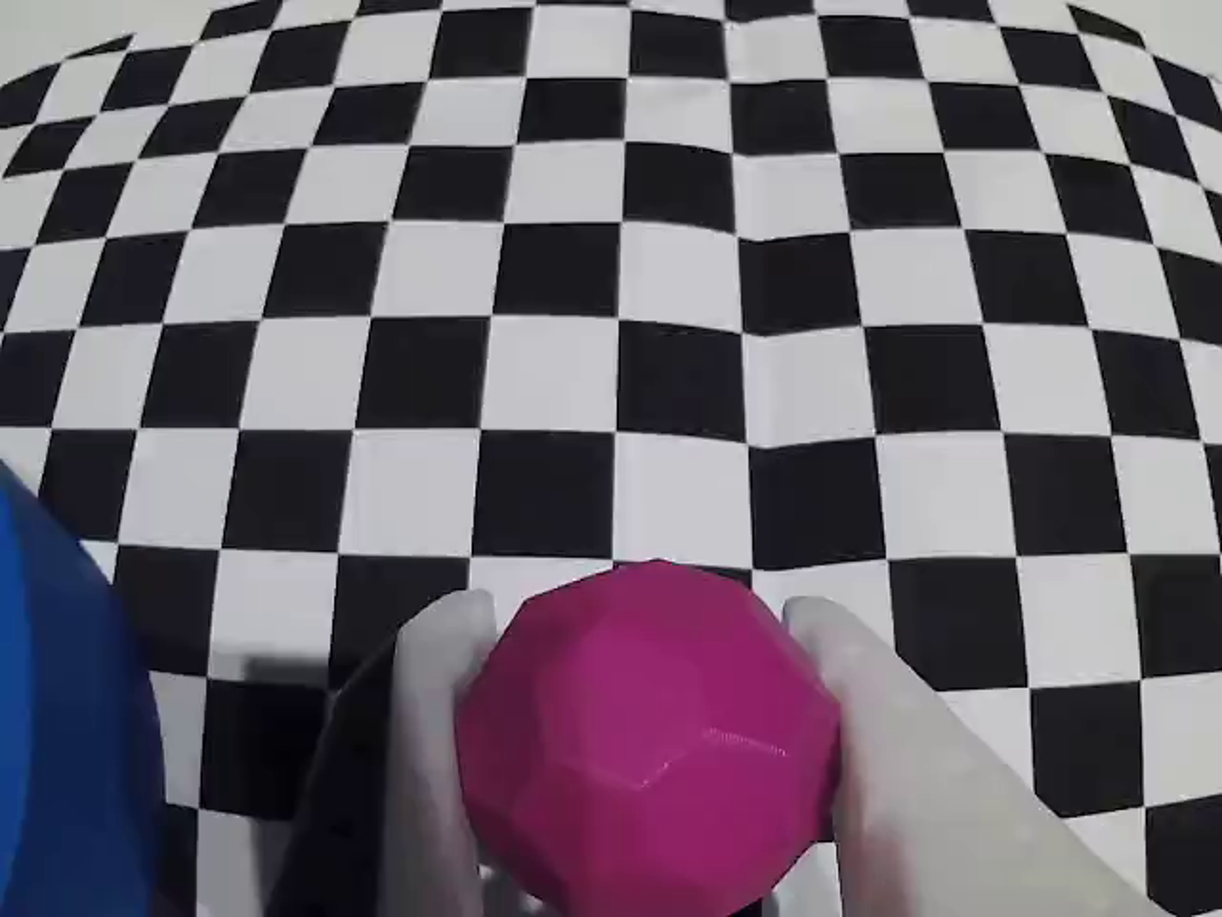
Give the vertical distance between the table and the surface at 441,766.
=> 4.8 cm
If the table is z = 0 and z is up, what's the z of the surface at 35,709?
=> 4.0 cm
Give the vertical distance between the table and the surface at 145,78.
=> 0.0 cm
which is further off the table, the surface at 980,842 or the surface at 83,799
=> the surface at 980,842
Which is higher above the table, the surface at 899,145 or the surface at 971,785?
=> the surface at 971,785
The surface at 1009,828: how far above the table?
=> 6.0 cm
